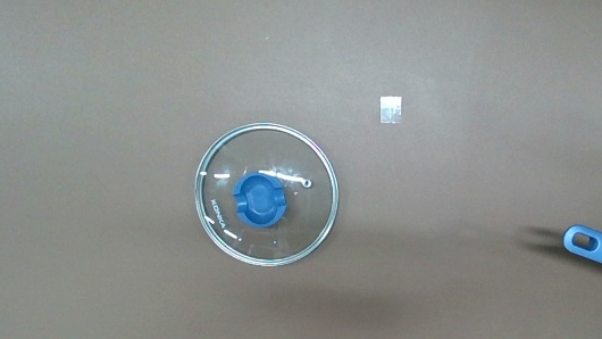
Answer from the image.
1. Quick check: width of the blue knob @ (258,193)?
5.2 centimetres or so.
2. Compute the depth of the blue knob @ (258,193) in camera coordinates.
Roughly 47.6 centimetres from the viewpoint.
